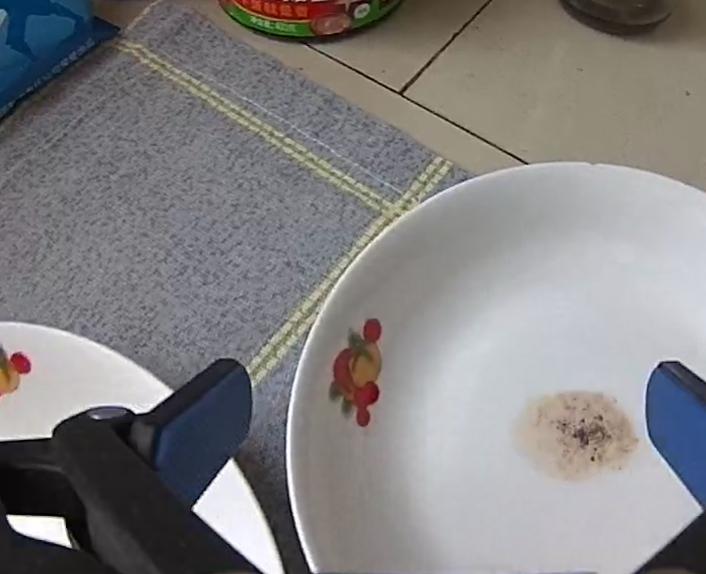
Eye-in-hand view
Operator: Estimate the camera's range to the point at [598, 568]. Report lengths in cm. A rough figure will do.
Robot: 21 cm
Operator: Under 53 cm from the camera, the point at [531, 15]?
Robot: yes
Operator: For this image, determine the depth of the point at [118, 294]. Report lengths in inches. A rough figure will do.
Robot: 10 in
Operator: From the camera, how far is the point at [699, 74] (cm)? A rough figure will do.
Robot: 31 cm
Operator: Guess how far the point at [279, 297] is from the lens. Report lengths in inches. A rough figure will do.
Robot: 10 in
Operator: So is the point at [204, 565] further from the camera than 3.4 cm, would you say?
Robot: yes
